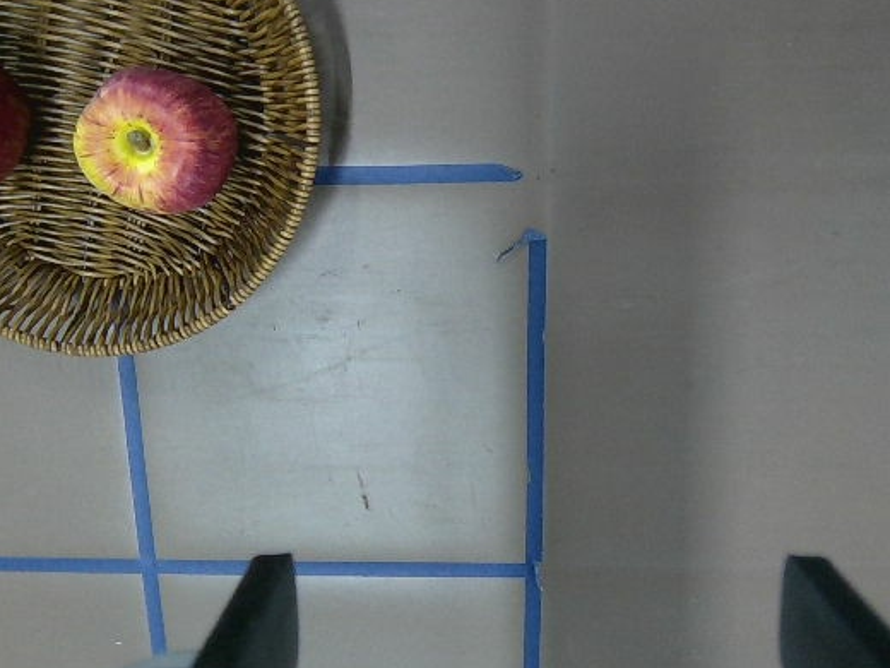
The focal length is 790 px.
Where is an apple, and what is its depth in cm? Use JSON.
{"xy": [156, 137], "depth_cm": 36.3}
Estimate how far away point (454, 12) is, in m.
0.408
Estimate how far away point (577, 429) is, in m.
0.459
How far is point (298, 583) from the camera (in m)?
0.491
